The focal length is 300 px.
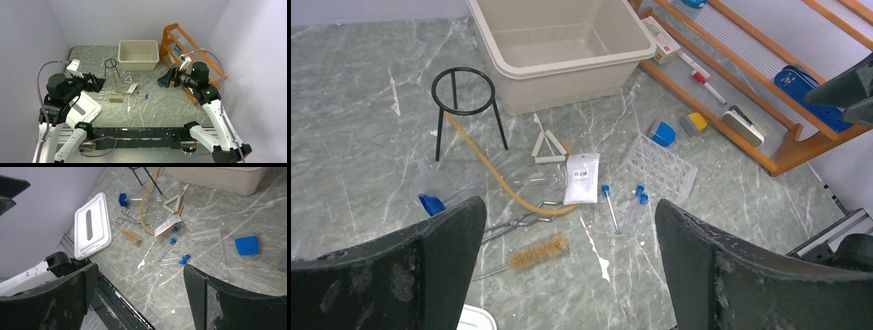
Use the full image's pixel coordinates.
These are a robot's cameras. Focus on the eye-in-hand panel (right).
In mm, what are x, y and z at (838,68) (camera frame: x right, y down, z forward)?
(529, -204, 603)

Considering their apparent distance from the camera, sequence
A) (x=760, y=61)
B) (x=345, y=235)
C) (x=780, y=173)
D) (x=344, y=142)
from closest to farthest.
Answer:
(x=345, y=235) < (x=344, y=142) < (x=760, y=61) < (x=780, y=173)

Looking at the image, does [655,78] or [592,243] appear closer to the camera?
[592,243]

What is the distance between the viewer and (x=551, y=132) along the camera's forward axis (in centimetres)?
56.1

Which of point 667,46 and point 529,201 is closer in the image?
point 529,201

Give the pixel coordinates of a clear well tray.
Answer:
(658,167)

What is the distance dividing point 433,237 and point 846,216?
2.891 ft

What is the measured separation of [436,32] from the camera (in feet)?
1.934

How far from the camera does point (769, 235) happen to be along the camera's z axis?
1.942 ft

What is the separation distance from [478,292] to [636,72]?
558mm

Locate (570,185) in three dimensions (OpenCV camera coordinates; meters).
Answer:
(-0.018, 0.032, 0.503)

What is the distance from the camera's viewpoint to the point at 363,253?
0.250 ft

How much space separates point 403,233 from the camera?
94mm

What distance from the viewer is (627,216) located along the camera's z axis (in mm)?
526

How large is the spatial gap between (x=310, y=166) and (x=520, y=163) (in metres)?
0.300

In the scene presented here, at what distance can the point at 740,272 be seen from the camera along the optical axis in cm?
6.9

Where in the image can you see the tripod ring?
[464,90]

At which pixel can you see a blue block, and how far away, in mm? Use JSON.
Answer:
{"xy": [663, 133], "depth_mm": 608}

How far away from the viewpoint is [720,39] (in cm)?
57.3

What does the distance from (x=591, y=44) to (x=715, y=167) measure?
386 millimetres
